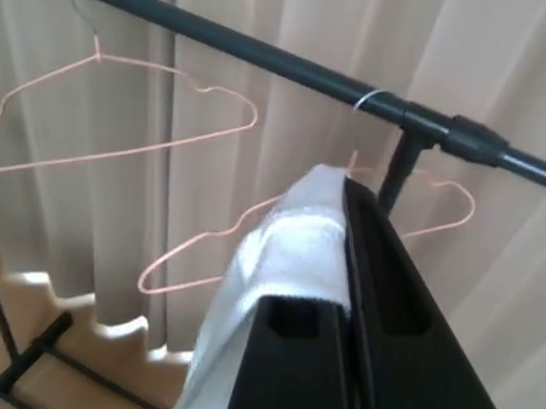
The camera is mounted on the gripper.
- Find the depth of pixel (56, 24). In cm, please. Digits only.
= 90
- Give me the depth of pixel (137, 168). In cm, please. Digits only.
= 104
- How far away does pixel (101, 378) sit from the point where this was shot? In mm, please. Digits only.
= 1380
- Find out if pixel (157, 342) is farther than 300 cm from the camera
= No
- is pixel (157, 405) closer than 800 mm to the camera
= No
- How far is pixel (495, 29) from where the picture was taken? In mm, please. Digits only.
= 572
